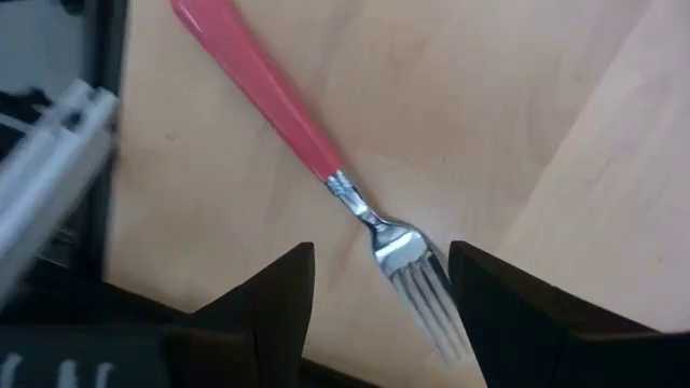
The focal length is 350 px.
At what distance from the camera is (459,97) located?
0.499 ft

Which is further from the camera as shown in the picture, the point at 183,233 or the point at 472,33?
the point at 183,233

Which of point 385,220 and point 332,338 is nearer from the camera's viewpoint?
point 385,220

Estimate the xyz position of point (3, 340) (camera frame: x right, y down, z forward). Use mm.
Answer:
(-35, 15, 35)

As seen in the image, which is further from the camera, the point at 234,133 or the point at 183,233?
the point at 183,233

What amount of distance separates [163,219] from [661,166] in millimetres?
249

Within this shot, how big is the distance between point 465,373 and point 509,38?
0.587ft

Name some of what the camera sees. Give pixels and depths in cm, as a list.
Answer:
- fork (325, 174): 16.4 cm

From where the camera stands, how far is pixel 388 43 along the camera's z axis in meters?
0.15

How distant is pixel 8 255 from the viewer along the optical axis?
16.8 centimetres

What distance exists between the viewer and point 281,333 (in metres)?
0.07

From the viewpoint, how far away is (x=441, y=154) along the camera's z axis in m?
0.16

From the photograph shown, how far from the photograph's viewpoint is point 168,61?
0.558 ft

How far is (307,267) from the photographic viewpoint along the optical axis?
9.2 cm

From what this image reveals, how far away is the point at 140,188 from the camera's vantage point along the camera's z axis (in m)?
0.20

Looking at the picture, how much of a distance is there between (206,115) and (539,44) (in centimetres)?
15.5

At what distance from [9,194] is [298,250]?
0.16 metres

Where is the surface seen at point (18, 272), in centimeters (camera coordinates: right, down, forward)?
(-17.2, 4.1, 18.0)
